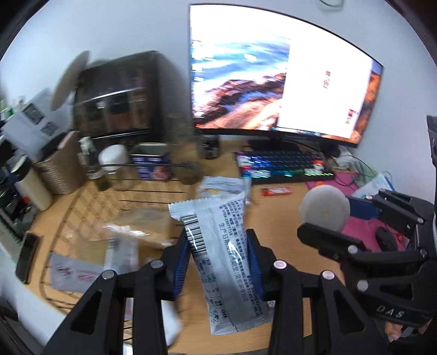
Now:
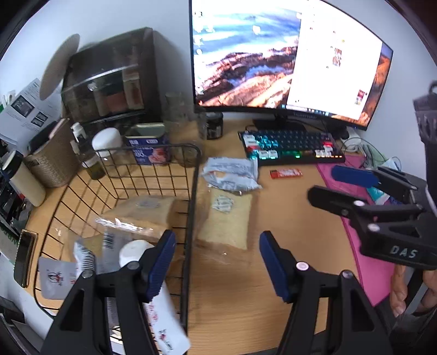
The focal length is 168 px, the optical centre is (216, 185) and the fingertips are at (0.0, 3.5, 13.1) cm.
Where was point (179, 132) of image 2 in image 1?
[179, 151]
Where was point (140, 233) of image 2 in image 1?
[143, 239]
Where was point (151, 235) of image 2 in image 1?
[154, 241]
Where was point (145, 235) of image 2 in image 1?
[148, 241]
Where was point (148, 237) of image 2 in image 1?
[150, 243]
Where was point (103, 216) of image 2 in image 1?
[108, 223]
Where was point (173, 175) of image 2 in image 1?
[172, 191]
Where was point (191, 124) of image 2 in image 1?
[190, 144]
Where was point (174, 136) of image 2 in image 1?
[175, 155]
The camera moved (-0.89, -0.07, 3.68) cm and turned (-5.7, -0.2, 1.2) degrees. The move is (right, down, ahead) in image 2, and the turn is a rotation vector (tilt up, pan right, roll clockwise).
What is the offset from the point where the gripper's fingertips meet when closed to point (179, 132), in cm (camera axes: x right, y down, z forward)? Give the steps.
In image 1: (179, 151)
Lens distortion: small
Corrected for the turn = (179, 151) rotated by (5.7, 0.2, -1.2) degrees = (178, 134)
Parallax in y = 134 - 132 = 2 px, too small to triangulate
Depth ~ 29.8 cm
Right of the camera ~ -7.0 cm
Down from the camera ~ -10.0 cm
From the fingertips = (right, down, depth) - fingertips = (-7.0, -10.0, 29.8) - (0.0, 3.5, 13.1) = (-7.0, -13.5, 16.7) cm
Between the fingers? no
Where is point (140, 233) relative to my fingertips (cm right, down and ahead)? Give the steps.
In image 1: (143, 239)
Lens distortion: too large to triangulate
Depth ~ 17.2 cm
Right of the camera ~ -8.7 cm
Down from the camera ~ 5.4 cm
From the fingertips = (right, down, depth) - fingertips = (-8.7, 5.4, 17.2) - (0.0, 3.5, 13.1) = (-8.7, 1.9, 4.1) cm
Between the fingers? no
